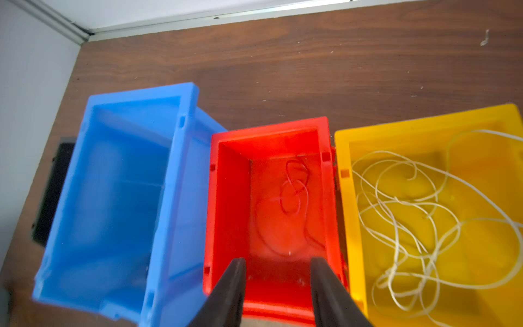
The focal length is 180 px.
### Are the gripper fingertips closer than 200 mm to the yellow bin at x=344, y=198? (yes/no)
Yes

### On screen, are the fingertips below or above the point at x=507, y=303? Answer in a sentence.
The fingertips appear above the point at x=507, y=303 in the 2D image.

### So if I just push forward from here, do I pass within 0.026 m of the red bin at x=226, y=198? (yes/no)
No

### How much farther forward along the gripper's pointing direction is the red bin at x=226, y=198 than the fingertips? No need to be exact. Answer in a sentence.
The axial distance from the jaws to the red bin at x=226, y=198 is 4 in.

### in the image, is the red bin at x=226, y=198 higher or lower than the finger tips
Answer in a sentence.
The red bin at x=226, y=198 is higher in the image.

